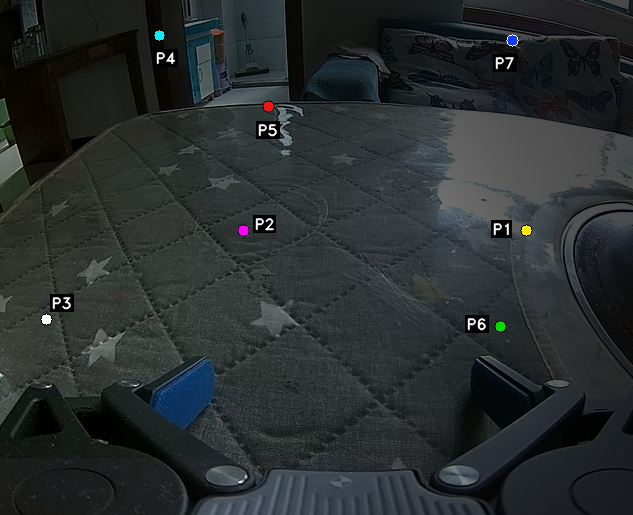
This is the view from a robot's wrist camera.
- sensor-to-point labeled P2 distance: 239 mm.
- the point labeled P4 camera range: 1815 mm.
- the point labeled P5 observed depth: 459 mm.
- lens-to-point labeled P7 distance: 1394 mm.
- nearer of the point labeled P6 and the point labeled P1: The point labeled P6.
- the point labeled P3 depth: 180 mm.
